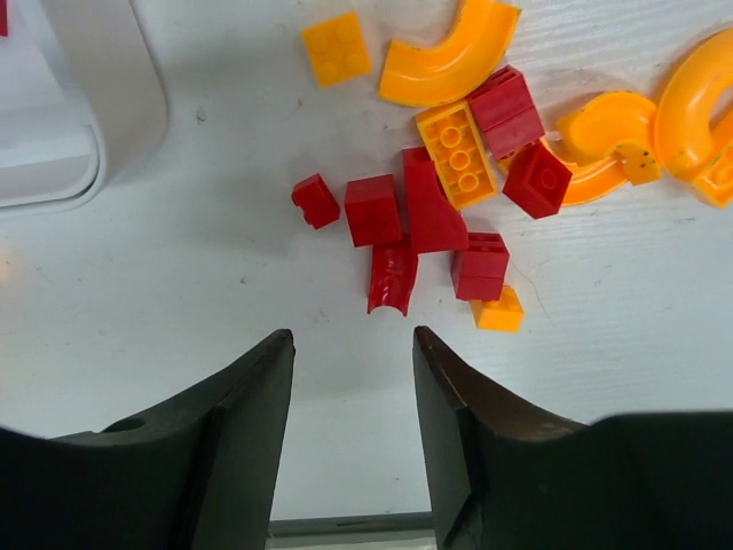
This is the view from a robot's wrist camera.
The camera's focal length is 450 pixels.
Along the gripper's pointing direction, the small red lego at pixel (312, 195) lies ahead of the fingertips by 4 cm.
Measured from the fingertips, the yellow brick at pixel (335, 42) is 9 cm away.
For alignment with the small red lego at pixel (312, 195), the direction of travel is left.
